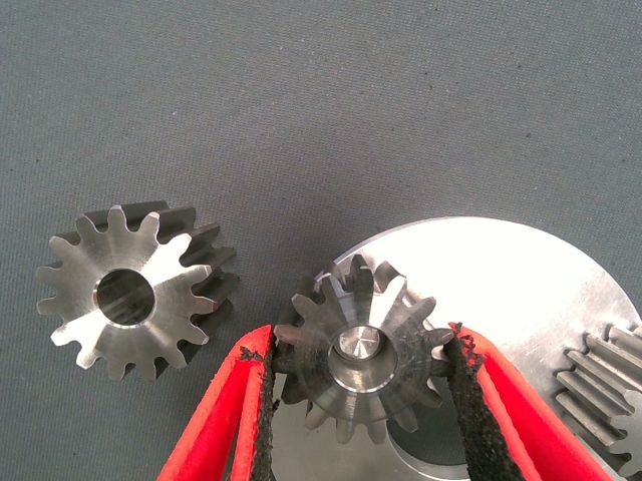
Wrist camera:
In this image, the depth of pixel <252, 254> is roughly 0.133 m.
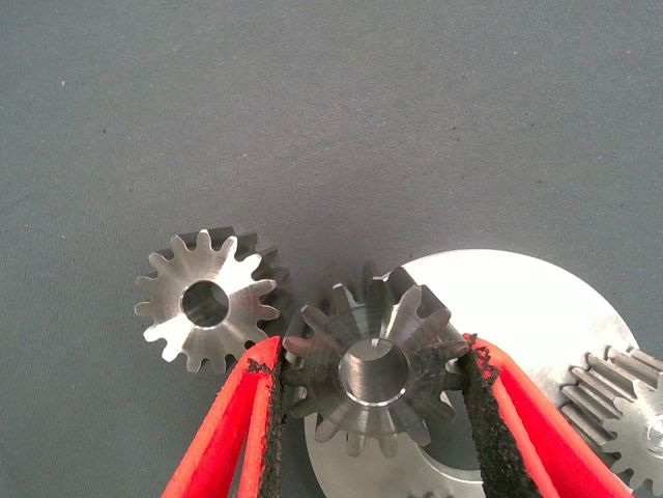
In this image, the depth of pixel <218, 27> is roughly 0.154 m.
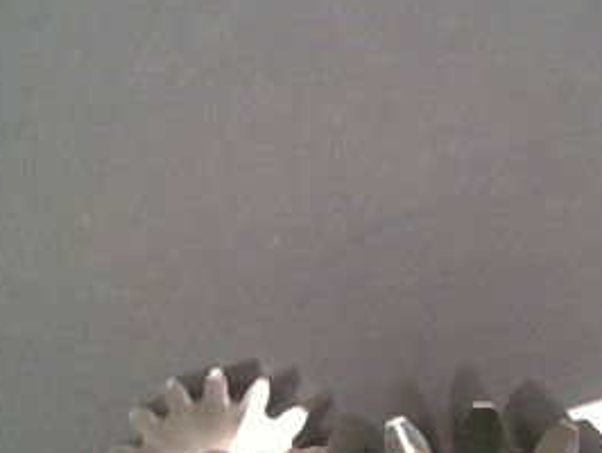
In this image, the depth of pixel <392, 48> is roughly 0.206 m.
